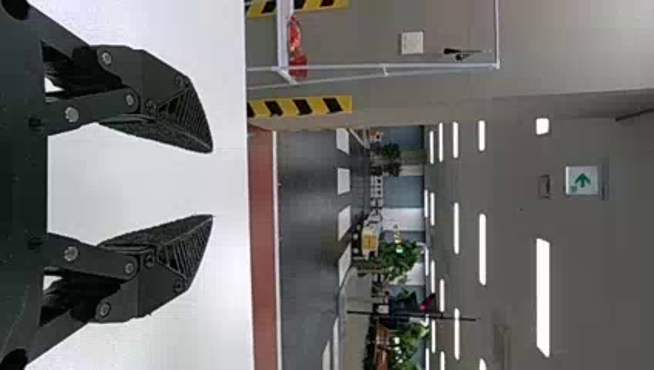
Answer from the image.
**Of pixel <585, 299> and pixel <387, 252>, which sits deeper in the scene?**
pixel <387, 252>

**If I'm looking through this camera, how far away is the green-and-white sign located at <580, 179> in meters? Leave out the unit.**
2.59

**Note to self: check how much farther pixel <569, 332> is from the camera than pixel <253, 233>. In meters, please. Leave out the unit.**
0.57

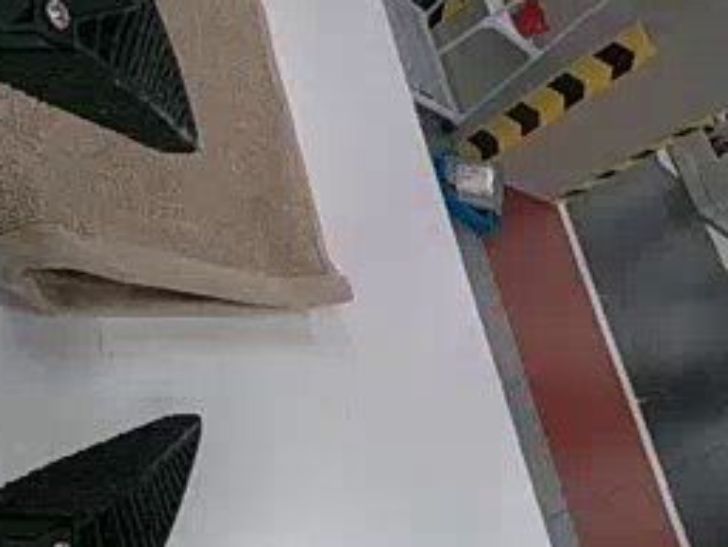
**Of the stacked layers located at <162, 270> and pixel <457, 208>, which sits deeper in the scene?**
pixel <457, 208>

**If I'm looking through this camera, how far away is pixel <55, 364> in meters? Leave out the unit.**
0.24

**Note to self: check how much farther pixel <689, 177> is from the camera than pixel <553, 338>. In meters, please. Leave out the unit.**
3.72

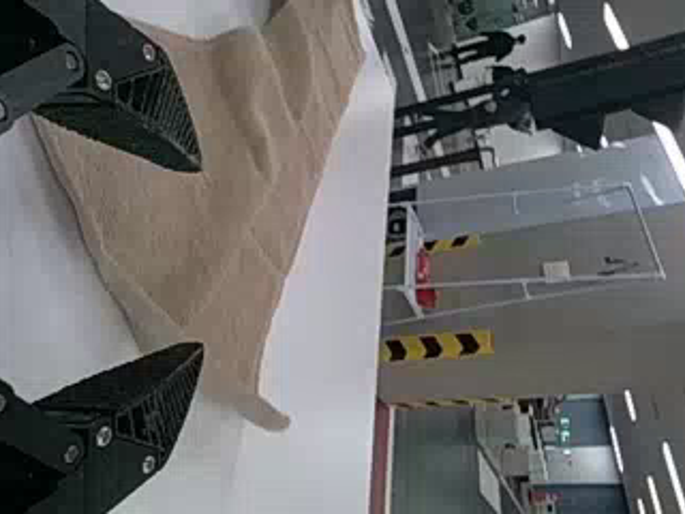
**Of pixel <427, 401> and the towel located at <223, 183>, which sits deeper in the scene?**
pixel <427, 401>

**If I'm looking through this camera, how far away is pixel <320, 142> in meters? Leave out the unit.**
0.60

